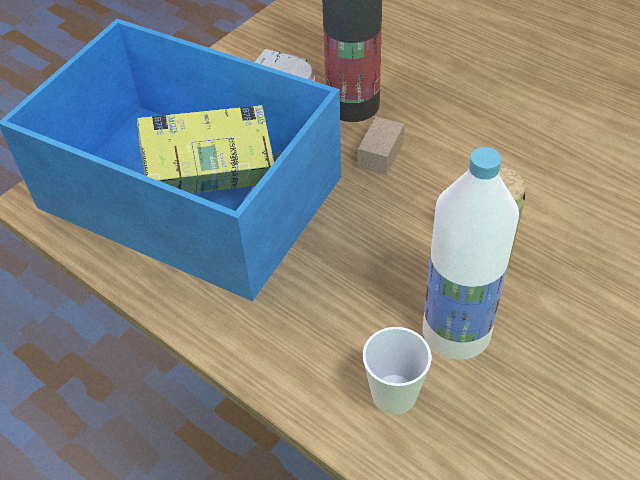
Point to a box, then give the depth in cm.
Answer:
[380, 145], 120.2 cm

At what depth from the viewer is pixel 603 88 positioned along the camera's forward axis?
4.354 ft

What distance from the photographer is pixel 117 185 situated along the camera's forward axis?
1033mm

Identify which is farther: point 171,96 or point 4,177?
point 4,177

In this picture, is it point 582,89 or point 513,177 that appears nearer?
point 513,177

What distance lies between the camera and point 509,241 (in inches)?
33.54

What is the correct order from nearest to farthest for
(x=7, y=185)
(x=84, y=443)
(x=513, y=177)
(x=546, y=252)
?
(x=513, y=177), (x=546, y=252), (x=84, y=443), (x=7, y=185)

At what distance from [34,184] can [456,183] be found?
0.635m

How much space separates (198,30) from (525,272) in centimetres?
182.6

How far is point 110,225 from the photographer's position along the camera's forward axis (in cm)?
112.4

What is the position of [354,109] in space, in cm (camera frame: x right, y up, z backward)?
(5.5, 20.8, -127.7)

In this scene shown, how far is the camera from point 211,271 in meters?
1.074

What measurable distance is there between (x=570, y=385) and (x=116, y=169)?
622mm

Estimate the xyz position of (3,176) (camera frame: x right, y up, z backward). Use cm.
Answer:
(-87.8, 17.6, -222.3)

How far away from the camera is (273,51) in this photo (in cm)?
137.6

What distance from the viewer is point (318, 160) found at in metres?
1.112

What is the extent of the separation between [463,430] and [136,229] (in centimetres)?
50.5

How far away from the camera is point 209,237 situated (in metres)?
1.012
